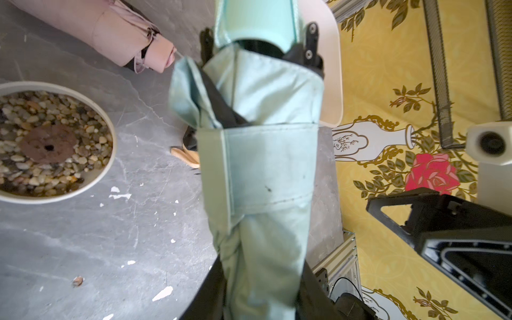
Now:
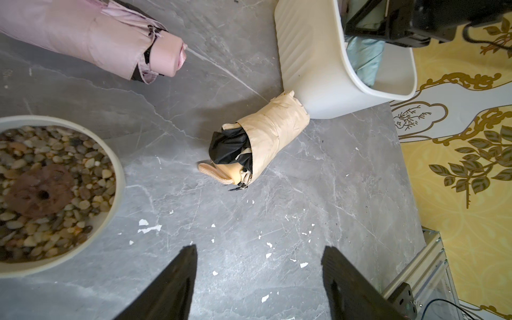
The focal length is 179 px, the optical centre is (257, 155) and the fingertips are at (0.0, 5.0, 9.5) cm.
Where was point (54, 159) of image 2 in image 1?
[62, 121]
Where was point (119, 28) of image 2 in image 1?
[122, 25]
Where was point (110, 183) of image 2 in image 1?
[104, 148]
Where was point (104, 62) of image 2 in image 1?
[104, 49]
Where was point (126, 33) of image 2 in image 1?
[128, 30]
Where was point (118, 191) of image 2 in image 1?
[113, 155]
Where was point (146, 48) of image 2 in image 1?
[144, 46]
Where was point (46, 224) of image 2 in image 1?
[48, 170]
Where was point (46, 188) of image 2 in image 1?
[52, 142]
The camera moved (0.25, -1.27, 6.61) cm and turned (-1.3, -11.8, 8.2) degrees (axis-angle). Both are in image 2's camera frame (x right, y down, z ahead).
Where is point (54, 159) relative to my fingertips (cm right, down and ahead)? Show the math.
In image 1: (62, 121)
Lens distortion: small
Corrected for the turn = (62, 121) rotated by (1.3, 11.8, -8.2) degrees = (126, 144)
Disparity in x = 126 - 54 = 72 px
Pixels from centre = 126 - 257 = -131 px
Depth = (focal length * move right - pixels from centre * move ahead) / disparity = (179 * 0.25 - (-131) * 6.61) / 72 = (44.75 - (-865.91)) / 72 = 910.66 / 72 = 12.6 cm
Right of the camera = (x - centre x) * depth / focal length = (54 - 257) * 12.6 / 179 = -14.3 cm
Down from the camera = (y - centre y) * depth / focal length = (159 - 155) * 12.6 / 179 = 0.3 cm
Offset = (right, down, depth) - fingertips = (-14.3, 0.3, 12.6) - (0.0, 5.0, 9.5) = (-14.3, -4.7, 3.1) cm
Between the fingers? no
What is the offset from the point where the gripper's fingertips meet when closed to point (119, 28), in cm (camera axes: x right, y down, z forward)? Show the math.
In image 1: (122, 25)
Lens distortion: small
Corrected for the turn = (122, 25) rotated by (1.3, 11.8, -8.2) degrees = (157, 52)
Disparity in x = 157 - 119 = 38 px
Pixels from centre = 157 - 257 = -100 px
Depth = (focal length * move right - pixels from centre * move ahead) / disparity = (179 * 0.25 - (-100) * 6.61) / 38 = (44.75 - (-661)) / 38 = 705.75 / 38 = 18.6 cm
Right of the camera ~ -14.4 cm
Down from the camera ~ -12.3 cm
Offset = (right, down, depth) - fingertips = (-14.4, -12.3, 18.6) - (0.0, 5.0, 9.5) = (-14.4, -17.3, 9.1) cm
Between the fingers? no
